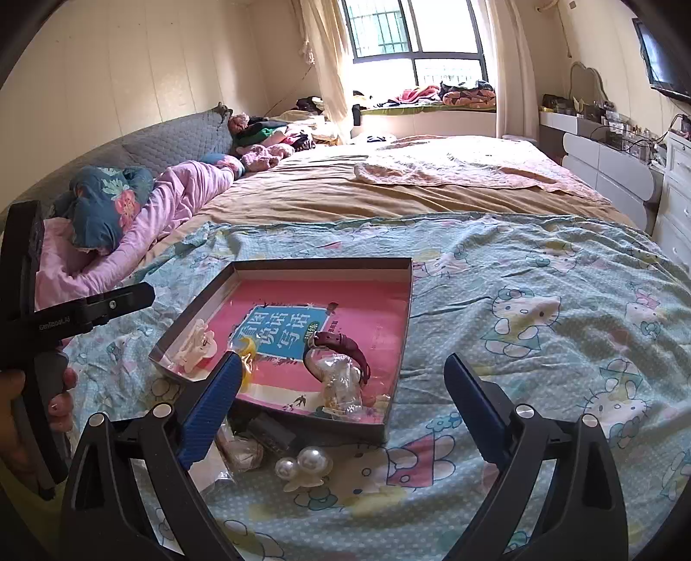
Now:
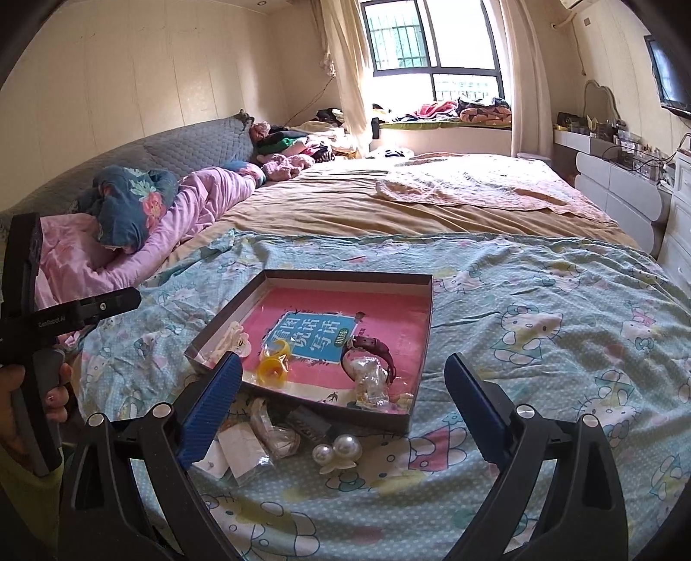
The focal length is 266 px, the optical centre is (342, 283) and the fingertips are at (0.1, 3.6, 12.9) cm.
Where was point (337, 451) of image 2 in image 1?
[302, 466]
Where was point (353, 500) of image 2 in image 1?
[322, 521]
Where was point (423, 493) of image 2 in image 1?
[403, 514]
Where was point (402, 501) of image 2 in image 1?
[379, 523]
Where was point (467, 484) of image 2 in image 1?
[456, 502]
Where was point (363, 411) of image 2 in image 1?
[330, 420]
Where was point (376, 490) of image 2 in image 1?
[349, 511]
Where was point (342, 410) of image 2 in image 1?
[307, 418]
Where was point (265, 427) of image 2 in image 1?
[226, 437]
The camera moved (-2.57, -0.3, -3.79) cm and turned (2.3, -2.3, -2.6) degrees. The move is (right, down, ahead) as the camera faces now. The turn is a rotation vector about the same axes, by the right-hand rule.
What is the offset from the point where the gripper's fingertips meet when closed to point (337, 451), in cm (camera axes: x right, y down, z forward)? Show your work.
Same point in image 1: (302, 466)
Lens distortion: too large to triangulate
Estimated depth ≈ 19.6 cm
Right of the camera ≈ -0.4 cm
Down from the camera ≈ 14.5 cm
Offset = (right, down, depth) - fingertips = (-0.4, 14.5, 19.6) - (0.1, 3.6, 12.9) = (-0.5, 10.9, 6.7) cm
Between the fingers? no
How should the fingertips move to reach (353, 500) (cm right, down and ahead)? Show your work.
Same point in image 1: (322, 521)
Lens distortion: too large to triangulate
Estimated depth ≈ 16.4 cm
Right of the camera ≈ 0.8 cm
Down from the camera ≈ 17.8 cm
Offset = (right, down, depth) - fingertips = (0.8, 17.8, 16.4) - (0.1, 3.6, 12.9) = (0.7, 14.2, 3.5) cm
Between the fingers? no
